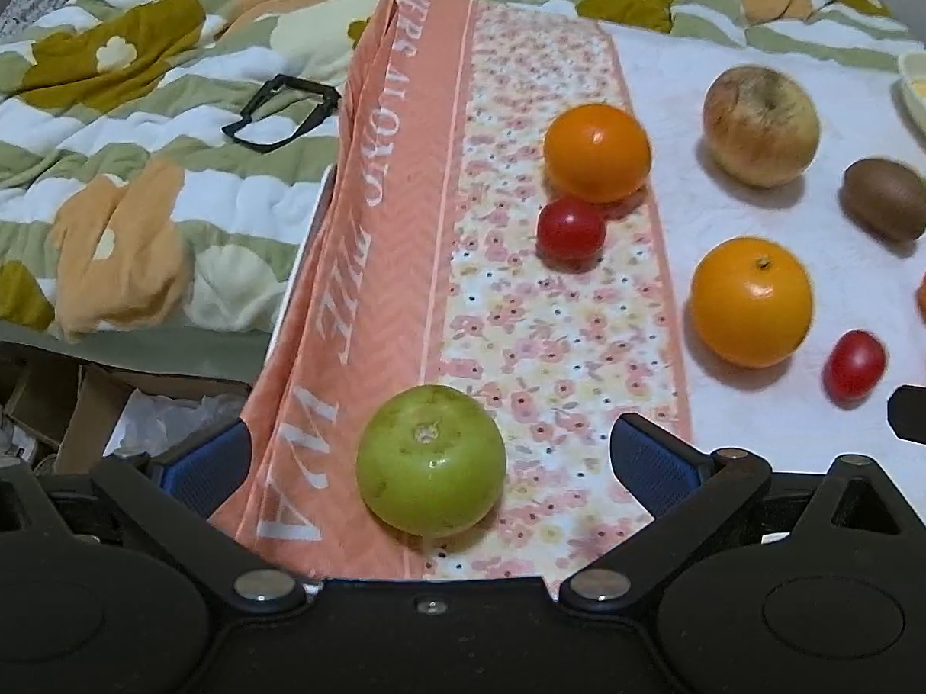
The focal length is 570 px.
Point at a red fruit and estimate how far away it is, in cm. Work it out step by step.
Position in the image: (568, 226)
Edges: (565, 260), (577, 199)
Size in the image = √((577 - 565)² + (260 - 199)²) = 62 px
True size ≈ 3.0 cm
Depth = focal length · true size / size in the image = 570 · 3.0 / 62 = 27.6 cm
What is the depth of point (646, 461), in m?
0.119
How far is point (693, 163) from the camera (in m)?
0.312
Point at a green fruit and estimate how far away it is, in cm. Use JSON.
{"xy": [432, 457], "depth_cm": 17.7}
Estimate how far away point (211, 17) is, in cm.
80.4
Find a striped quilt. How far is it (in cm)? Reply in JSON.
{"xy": [69, 192], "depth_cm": 63.2}
